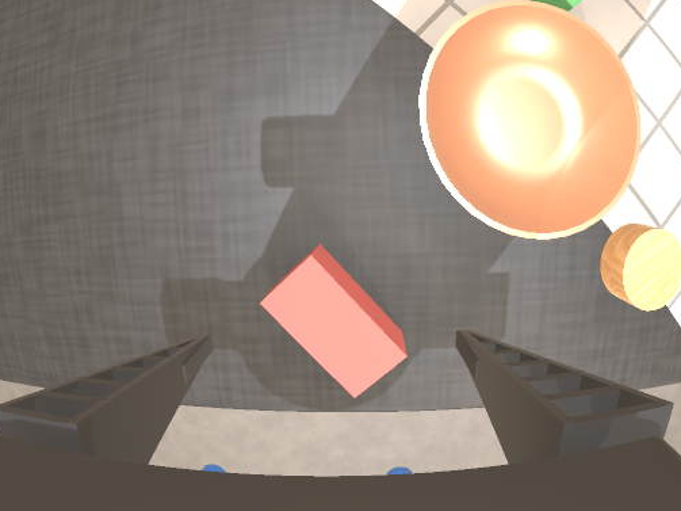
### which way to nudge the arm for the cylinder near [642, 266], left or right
right

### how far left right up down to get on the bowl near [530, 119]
10.5 centimetres to the right and 9.9 centimetres up

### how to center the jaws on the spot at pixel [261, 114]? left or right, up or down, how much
4.2 centimetres to the left and 10.0 centimetres up

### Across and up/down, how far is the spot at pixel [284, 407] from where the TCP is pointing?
3.4 centimetres to the left and 7.4 centimetres down

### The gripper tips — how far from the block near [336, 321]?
3.9 centimetres

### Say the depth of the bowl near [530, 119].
21.1 centimetres

